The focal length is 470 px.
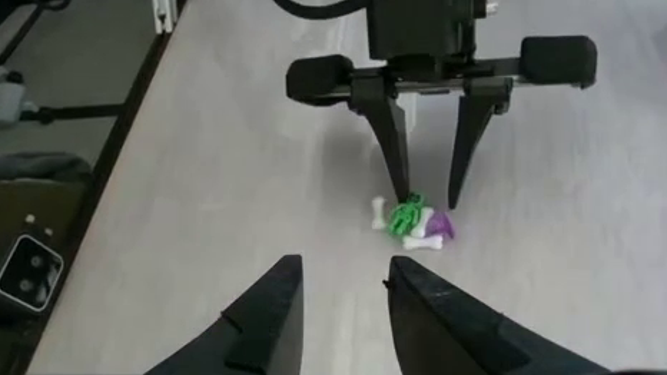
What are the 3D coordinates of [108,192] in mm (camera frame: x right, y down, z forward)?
(-190, 4, 382)

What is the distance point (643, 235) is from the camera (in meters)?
0.28

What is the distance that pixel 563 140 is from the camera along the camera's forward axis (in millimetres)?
334

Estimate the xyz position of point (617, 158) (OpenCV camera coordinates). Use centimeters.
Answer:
(19.0, -1.9, 31.9)

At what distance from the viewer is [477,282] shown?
28.2cm

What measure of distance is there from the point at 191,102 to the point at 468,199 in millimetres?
267

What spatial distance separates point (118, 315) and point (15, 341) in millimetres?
74

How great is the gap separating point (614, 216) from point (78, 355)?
35.6 centimetres

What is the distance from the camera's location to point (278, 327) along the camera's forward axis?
7.0cm

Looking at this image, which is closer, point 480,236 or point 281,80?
point 480,236

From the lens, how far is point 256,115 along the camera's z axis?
0.41 m

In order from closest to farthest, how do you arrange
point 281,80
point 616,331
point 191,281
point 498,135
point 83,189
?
point 616,331 → point 191,281 → point 498,135 → point 83,189 → point 281,80

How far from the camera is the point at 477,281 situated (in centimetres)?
28.3

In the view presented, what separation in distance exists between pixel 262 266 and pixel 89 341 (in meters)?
0.13

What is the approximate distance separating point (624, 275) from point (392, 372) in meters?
0.14

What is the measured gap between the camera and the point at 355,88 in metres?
0.30

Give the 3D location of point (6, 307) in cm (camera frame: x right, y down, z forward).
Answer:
(-21.6, 7.9, 29.2)

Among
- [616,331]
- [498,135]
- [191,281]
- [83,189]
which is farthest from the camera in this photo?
[83,189]

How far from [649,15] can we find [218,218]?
38.7 centimetres

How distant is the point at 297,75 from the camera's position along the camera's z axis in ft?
1.03

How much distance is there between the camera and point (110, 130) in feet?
1.40

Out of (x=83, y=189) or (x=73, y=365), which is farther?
(x=83, y=189)

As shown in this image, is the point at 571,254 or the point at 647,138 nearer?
the point at 571,254
